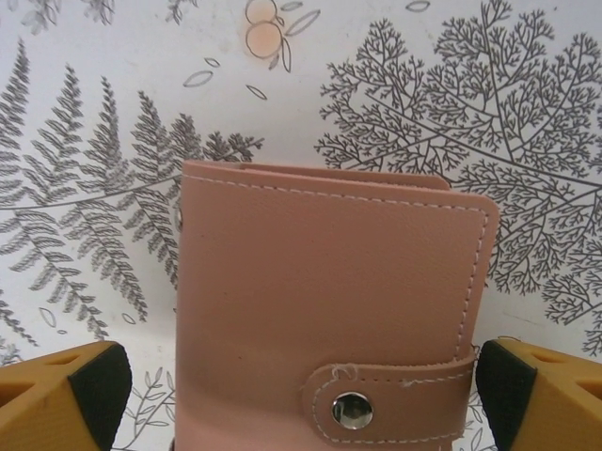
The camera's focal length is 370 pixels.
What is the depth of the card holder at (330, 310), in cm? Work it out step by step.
Real span: about 7.1 cm
Opposite edges: (176, 305), (476, 318)
Span in the image = sqrt((476 - 176)^2 + (318 - 305)^2) = 300 px
Distance = focal length * real span / span in the image = 370 * 7.1 / 300 = 8.8 cm
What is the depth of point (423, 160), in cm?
10.0
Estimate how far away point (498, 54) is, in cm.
9.3
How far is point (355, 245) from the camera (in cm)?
7.8
